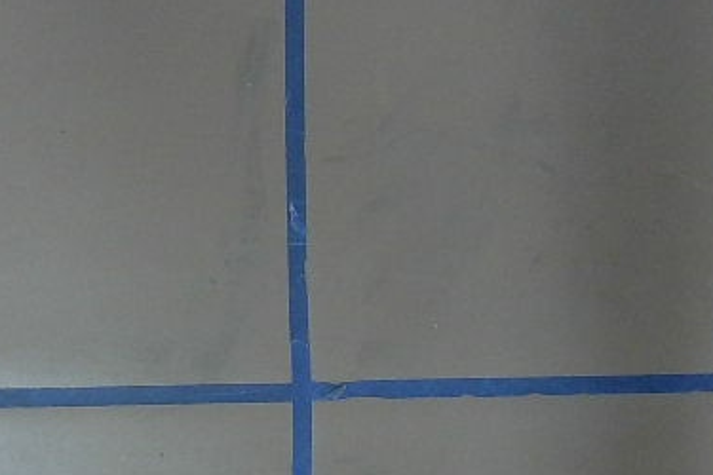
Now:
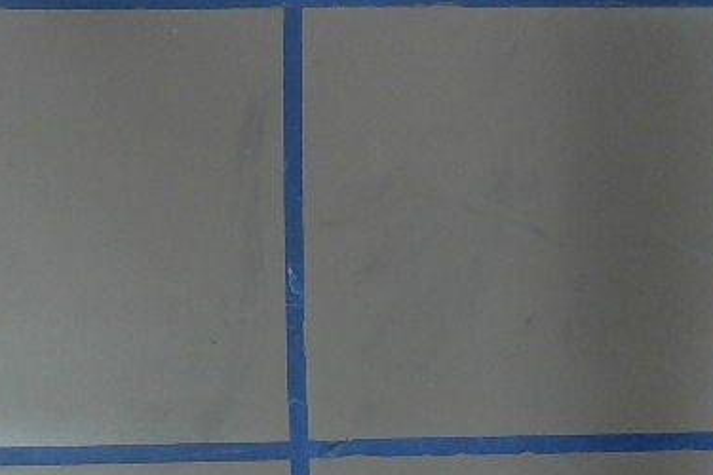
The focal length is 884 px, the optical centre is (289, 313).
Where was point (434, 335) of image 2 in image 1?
[439, 274]
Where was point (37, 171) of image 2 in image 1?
[30, 105]
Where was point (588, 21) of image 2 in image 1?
out of view
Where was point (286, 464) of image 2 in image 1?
[288, 406]
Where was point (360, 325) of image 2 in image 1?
[363, 264]
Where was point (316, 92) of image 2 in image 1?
[319, 22]
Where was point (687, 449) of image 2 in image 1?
[697, 391]
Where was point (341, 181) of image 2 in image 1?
[344, 115]
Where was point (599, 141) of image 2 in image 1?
[611, 74]
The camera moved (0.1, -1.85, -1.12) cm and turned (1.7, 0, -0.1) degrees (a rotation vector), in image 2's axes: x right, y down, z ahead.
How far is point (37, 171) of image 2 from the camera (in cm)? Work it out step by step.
In image 1: (30, 105)
Lens distortion: small
Without the rotation = (30, 105) rotated by (-1.7, 0, 0.1) degrees = (32, 132)
Shift in y = 132 - 171 = -39 px
Pixels from centre = 132 - 313 = -181 px
Depth = (focal length · move down - pixels from centre · move ahead) / shift = (884 · (-1.85) - (-181) · (-1.12)) / (-39) = (-1635.4 - 202.72) / (-39) = -1838.12 / (-39) = 47.1 cm
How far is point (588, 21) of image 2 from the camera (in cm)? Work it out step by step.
In image 1: out of view, so can't triangulate
Depth by eye ≈ 47.2 cm
